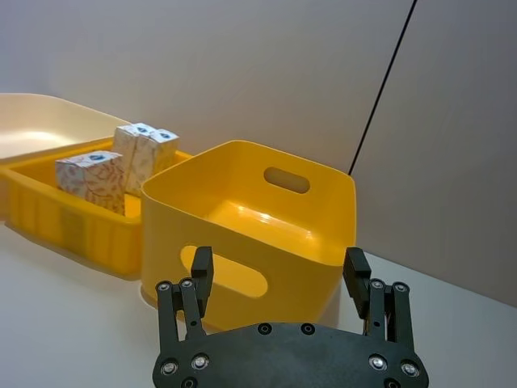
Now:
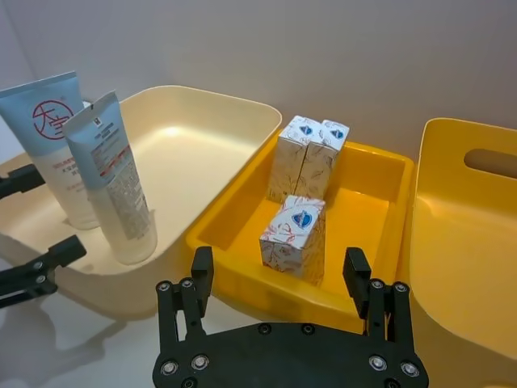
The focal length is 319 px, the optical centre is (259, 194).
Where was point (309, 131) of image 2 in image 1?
[144, 131]
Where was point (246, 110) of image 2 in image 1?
[111, 124]
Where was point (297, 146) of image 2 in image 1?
[129, 136]
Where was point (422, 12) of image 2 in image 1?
[231, 67]
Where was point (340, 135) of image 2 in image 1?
[166, 136]
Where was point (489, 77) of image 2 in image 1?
[272, 115]
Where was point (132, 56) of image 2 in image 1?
[19, 67]
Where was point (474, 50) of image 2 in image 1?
[262, 96]
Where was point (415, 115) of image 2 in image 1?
[232, 140]
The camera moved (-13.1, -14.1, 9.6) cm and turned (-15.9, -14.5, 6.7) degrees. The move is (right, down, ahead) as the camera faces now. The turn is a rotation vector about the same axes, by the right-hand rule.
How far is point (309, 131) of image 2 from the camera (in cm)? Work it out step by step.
Match in image 1: (144, 131)
Lens distortion: small
Without the rotation = (144, 131) rotated by (15.9, 14.5, -6.7) degrees = (211, 48)
Shift in x = 211 - 309 = -98 px
Pixels from centre = 211 - 259 = -48 px
Depth = (focal length * move right - pixels from centre * move ahead) / shift = (319 * (-13.1) - (-48) * 9.6) / (-98) = (-4178.9 - (-460.8)) / (-98) = -3718.1 / (-98) = 37.9 cm
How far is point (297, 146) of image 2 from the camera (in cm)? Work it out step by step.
Match in image 1: (129, 136)
Lens distortion: small
Without the rotation = (129, 136) rotated by (15.9, 14.5, -6.7) degrees = (198, 57)
Shift in x = 198 - 297 = -99 px
Pixels from centre = 198 - 259 = -61 px
Depth = (focal length * move right - pixels from centre * move ahead) / shift = (319 * (-13.1) - (-61) * 9.6) / (-99) = (-4178.9 - (-585.6)) / (-99) = -3593.3 / (-99) = 36.3 cm
